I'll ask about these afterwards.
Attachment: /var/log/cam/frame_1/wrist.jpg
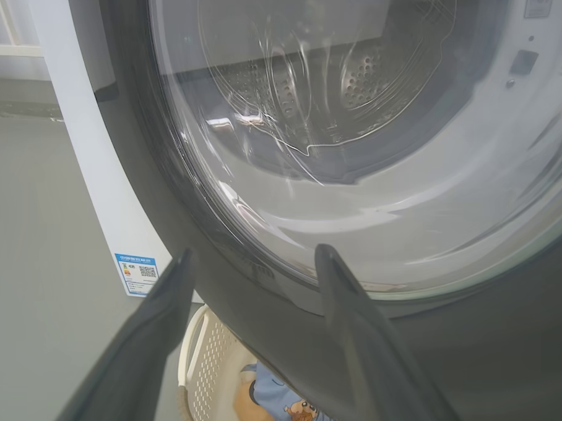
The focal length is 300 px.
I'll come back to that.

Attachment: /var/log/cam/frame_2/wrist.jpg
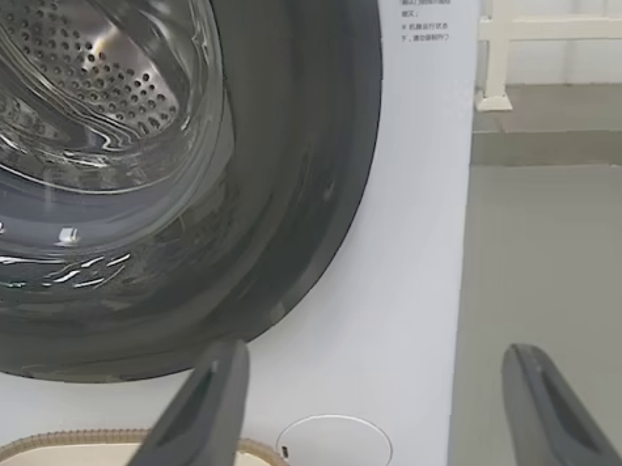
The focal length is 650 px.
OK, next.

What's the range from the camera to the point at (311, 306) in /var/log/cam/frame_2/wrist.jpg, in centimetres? 50.6 cm
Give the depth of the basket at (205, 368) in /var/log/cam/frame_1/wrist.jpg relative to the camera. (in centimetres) 41.5 cm
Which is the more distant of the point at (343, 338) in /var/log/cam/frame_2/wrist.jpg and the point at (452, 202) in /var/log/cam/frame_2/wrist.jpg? the point at (343, 338) in /var/log/cam/frame_2/wrist.jpg
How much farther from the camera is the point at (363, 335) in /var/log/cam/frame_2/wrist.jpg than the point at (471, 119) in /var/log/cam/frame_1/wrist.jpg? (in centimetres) 16.3 cm
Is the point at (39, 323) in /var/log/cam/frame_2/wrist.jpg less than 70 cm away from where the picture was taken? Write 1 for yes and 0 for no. 1
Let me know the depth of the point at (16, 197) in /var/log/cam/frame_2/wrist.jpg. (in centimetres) 53.7 cm
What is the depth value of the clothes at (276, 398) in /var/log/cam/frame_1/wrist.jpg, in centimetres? 37.7 cm
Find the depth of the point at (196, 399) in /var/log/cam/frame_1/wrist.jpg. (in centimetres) 36.7 cm
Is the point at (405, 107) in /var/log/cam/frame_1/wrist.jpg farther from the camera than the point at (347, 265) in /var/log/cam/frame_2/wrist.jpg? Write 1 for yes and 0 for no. 0
